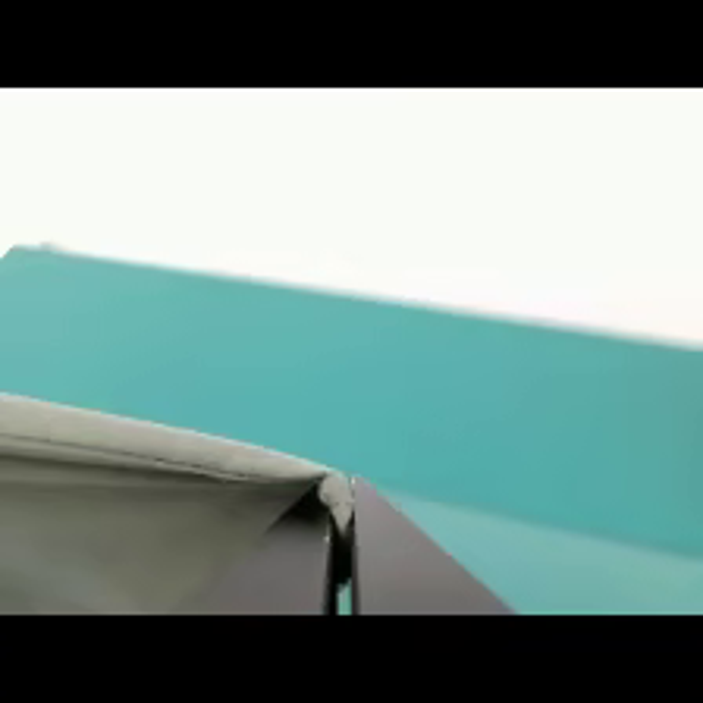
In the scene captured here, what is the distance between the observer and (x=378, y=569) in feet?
0.383

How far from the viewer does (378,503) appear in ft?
0.479

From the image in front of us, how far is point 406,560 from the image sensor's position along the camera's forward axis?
12.0 centimetres

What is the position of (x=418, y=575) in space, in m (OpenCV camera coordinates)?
(0.018, 0.030, 0.114)

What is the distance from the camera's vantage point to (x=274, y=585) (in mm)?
112

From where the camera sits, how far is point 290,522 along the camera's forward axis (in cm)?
13.8

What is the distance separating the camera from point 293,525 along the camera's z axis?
5.36 inches

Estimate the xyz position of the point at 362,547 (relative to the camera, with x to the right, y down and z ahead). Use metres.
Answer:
(0.010, 0.028, 0.128)

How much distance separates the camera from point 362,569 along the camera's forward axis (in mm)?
119

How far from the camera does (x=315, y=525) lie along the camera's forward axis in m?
0.137

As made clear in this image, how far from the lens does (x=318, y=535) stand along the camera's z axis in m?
0.133
